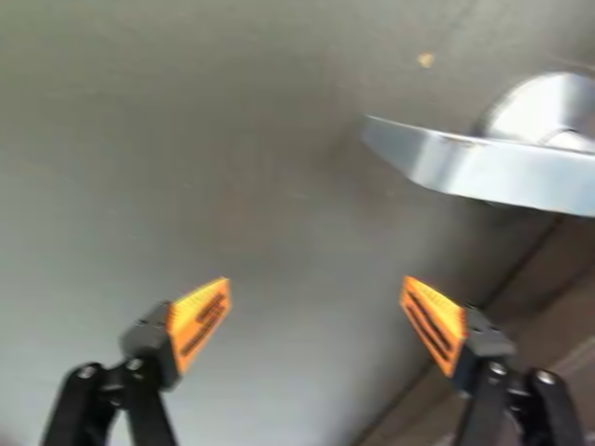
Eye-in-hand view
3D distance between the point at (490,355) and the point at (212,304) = 6.3 in.
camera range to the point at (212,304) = 6.3 in.
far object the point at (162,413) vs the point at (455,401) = The point at (455,401).
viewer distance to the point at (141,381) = 3.8 in.
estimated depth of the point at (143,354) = 4.2 in.
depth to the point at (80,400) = 3.5 in.
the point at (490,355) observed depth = 4.0 in.
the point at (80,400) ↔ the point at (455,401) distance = 12.9 in.
